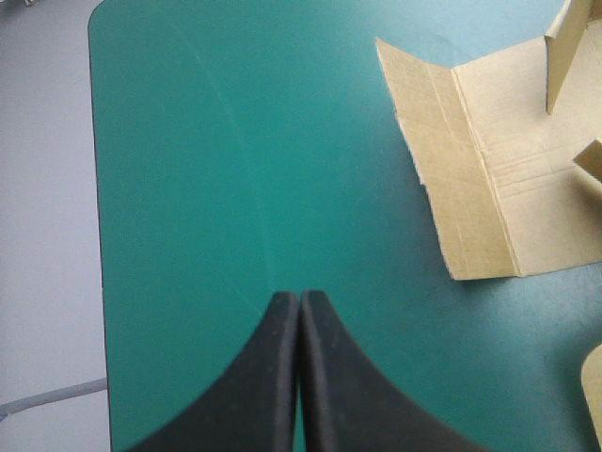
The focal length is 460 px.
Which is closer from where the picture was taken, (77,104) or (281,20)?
(281,20)

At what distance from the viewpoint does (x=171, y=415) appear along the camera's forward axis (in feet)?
1.418

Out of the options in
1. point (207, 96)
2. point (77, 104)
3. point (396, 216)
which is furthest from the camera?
point (77, 104)

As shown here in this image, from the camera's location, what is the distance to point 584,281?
32.6 cm

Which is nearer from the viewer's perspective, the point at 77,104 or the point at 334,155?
the point at 334,155

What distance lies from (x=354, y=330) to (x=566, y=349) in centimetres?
15.1

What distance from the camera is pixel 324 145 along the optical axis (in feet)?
1.426

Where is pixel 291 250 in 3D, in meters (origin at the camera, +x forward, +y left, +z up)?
(0.423, 0.006, -0.044)

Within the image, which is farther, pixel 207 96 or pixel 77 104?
pixel 77 104

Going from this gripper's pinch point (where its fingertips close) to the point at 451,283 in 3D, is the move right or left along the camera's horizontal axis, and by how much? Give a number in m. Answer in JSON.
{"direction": "right", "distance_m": 0.117}

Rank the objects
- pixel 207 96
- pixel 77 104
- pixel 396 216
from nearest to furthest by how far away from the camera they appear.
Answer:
pixel 396 216 → pixel 207 96 → pixel 77 104

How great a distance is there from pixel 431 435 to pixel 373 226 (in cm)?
33.9

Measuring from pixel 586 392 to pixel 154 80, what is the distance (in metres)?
0.505

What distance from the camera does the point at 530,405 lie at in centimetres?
32.2

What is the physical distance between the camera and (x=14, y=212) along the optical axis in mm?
1868

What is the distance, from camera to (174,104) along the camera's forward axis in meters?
0.524

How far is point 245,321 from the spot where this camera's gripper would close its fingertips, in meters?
0.318

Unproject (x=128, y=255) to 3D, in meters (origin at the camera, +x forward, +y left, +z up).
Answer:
(0.499, 0.180, -0.056)

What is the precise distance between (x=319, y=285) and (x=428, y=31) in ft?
0.811

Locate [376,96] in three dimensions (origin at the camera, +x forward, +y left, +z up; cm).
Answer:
(42.6, -7.2, 9.8)

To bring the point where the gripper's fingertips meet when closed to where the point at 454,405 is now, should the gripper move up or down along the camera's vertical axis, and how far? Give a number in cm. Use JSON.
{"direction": "down", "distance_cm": 11.5}

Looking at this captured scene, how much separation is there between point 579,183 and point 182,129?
37.8 centimetres

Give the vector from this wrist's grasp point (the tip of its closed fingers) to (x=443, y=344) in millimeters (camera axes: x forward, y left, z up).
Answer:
(233, -109, -75)

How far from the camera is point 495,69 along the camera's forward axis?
1.269 ft

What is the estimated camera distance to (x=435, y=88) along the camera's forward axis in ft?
1.295

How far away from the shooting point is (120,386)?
0.463 metres

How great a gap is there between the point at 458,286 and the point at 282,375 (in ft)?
1.010
